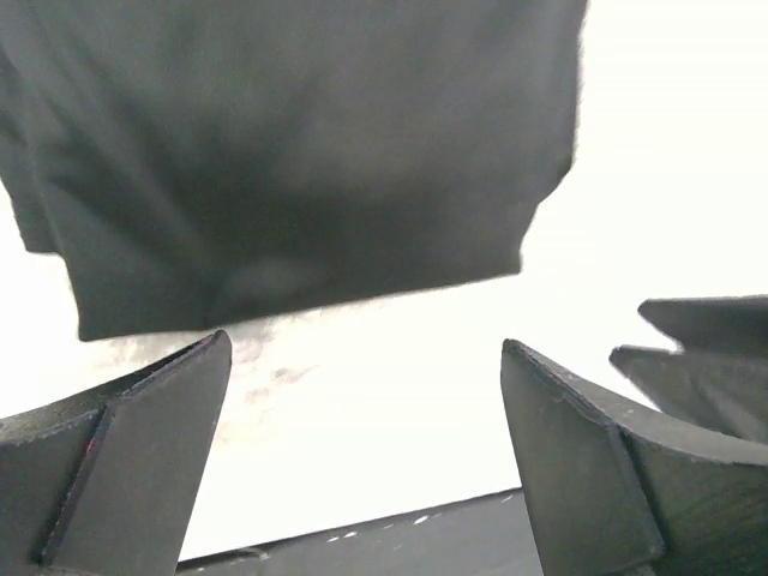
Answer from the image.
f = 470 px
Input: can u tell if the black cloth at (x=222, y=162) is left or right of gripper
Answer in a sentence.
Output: To reach the black cloth at (x=222, y=162), the hand has to go left.
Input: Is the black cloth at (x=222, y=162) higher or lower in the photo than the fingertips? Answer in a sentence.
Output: In the photo, the black cloth at (x=222, y=162) appears higher than the fingertips.
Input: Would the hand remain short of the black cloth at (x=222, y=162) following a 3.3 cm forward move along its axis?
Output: Yes.
